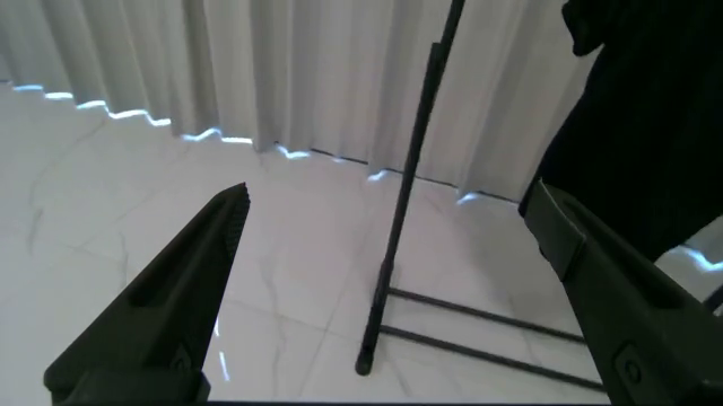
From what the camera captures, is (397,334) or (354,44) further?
(354,44)

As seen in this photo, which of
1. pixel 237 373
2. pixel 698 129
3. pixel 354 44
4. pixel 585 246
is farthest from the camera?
pixel 354 44

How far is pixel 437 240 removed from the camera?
136.4 centimetres

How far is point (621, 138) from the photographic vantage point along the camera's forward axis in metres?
0.69

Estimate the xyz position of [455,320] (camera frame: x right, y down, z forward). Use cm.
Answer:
(28.8, 34.5, 108.9)

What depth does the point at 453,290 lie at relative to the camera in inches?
46.77

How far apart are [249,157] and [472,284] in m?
1.07

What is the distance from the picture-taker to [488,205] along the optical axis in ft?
5.13

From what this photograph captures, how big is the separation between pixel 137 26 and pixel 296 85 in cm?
71.0

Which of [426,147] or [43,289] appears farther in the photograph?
[426,147]

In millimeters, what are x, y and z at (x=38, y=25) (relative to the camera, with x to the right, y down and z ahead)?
(-1417, -802, 1595)

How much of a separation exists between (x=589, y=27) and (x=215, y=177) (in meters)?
1.31

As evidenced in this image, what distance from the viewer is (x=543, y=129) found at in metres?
1.42

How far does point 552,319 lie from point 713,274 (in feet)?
2.77

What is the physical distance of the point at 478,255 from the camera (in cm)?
133.4

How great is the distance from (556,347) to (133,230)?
1.37 m

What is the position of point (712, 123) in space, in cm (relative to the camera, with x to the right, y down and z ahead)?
(55.7, -13.1, 57.1)

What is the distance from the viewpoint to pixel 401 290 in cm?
113.8

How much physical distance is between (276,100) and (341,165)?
399 mm

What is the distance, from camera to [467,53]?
1.29 metres

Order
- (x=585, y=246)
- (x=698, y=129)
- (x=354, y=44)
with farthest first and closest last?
(x=354, y=44) → (x=698, y=129) → (x=585, y=246)

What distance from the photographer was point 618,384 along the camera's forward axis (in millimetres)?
136

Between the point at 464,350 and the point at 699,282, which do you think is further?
the point at 699,282
